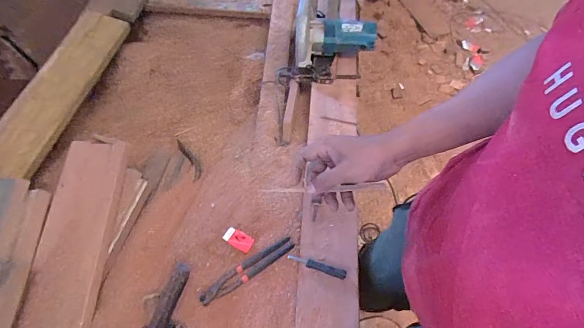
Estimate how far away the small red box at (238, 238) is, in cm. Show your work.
Opposite edges: (225, 232), (251, 248)
Actual size ≈ 6.7 cm
Apparent size = √((251 − 225)² + (248 − 232)²) = 31 px
Focal length ≈ 330 px
Distance = focal length × actual size / apparent size = 330 × 6.7 / 31 = 71.3 cm
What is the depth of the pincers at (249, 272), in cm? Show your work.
Opposite edges: (199, 301), (291, 238)
Actual size ≈ 23.9 cm
Apparent size = √((291 − 199)² + (301 − 238)²) = 112 px
Distance = focal length × actual size / apparent size = 330 × 23.9 / 112 = 70.4 cm
